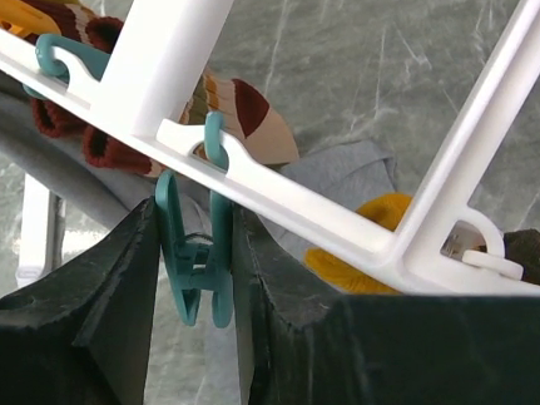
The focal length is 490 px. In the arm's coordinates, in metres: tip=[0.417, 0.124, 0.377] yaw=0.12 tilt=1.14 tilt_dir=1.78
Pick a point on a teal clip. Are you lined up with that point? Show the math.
Teal clip: pixel (198, 266)
Where the gripper would land, going straight down: (194, 212)
Offset right in the picture: about 0.001 m
Offset up in the picture: about -0.015 m
Picture right, in the arm's axes = (cos(yaw), sin(yaw)) = (cos(0.12), sin(0.12)) = (0.993, 0.120)
Picture up, in the arm's axes = (-sin(yaw), cos(yaw)) = (-0.120, 0.993)
Move = offset right * picture right + offset up * picture up = 0.001 * (0.993, 0.120) + (-0.015) * (-0.120, 0.993) = (0.003, -0.015) m
Target = tip + move = (0.417, 0.124) + (0.003, -0.015) = (0.420, 0.109) m
Length of the move = sqrt(0.003^2 + (-0.015)^2) = 0.015 m
Lined up (within 0.02 m)? 0.015 < 0.02, so yes
